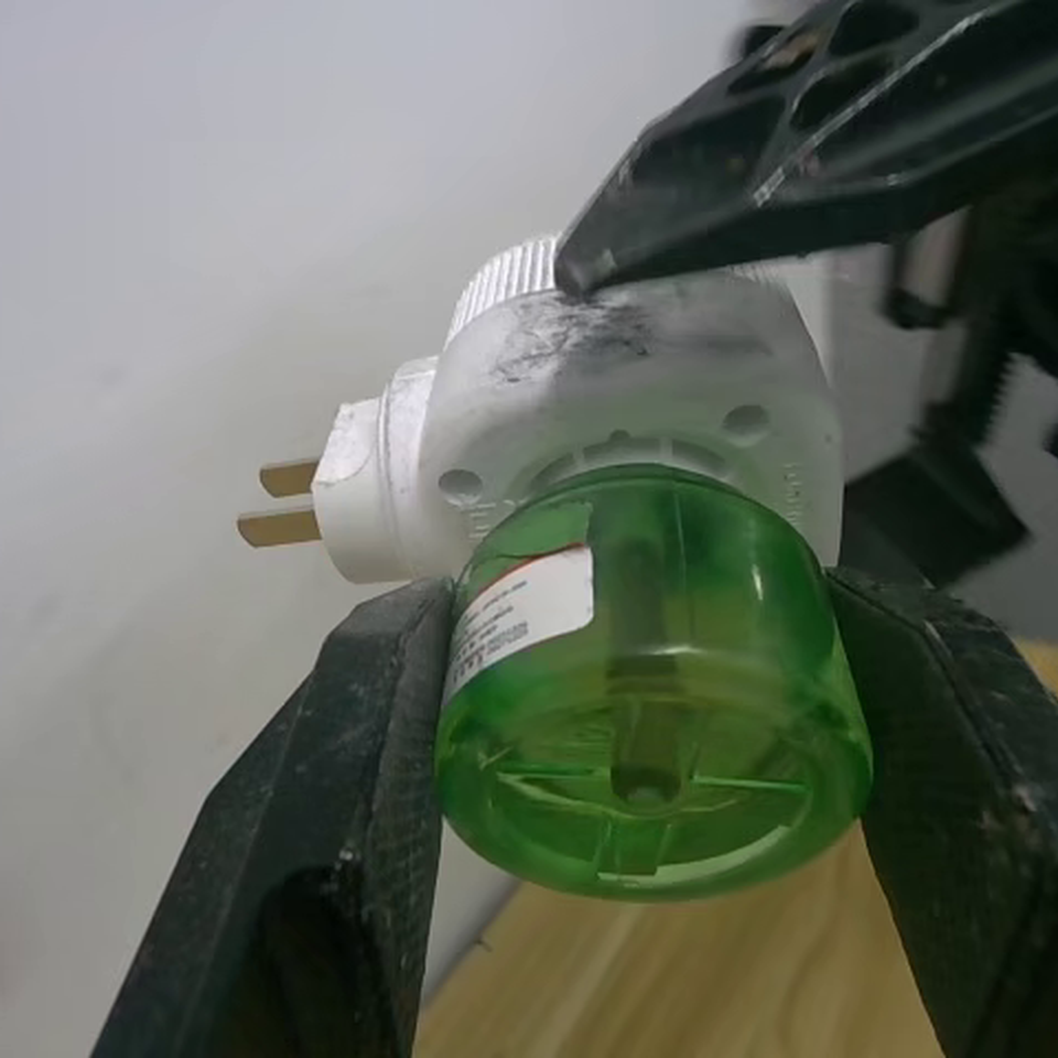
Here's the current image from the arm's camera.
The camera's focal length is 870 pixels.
In this image, the depth of the translucent green liquid bottle is roughly seven centimetres.
The translucent green liquid bottle is roughly four centimetres across.
